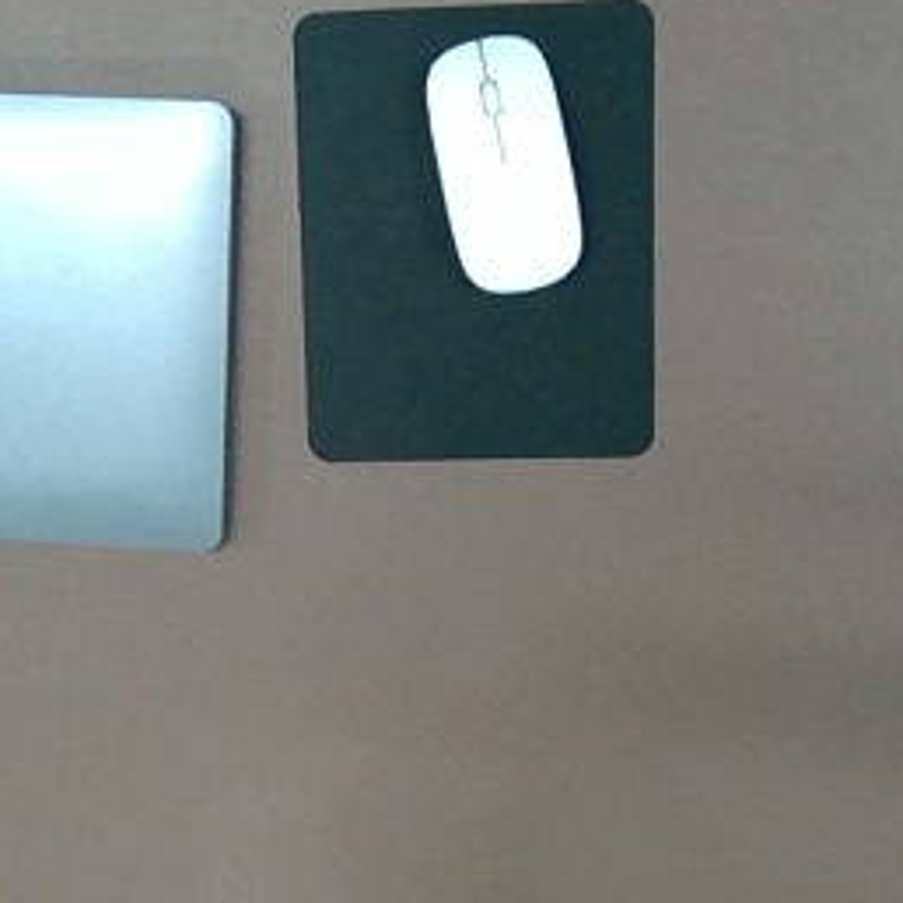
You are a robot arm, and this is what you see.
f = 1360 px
### Ignore everything else; how wide is the mouse?
1) 116 millimetres 2) 56 millimetres
2

### real length of the mouse?
1) 112 millimetres 2) 1002 millimetres 3) 482 millimetres 4) 232 millimetres
1

### Estimate the distance between the camera and the mouse.
1) 599 millimetres 2) 300 millimetres
1

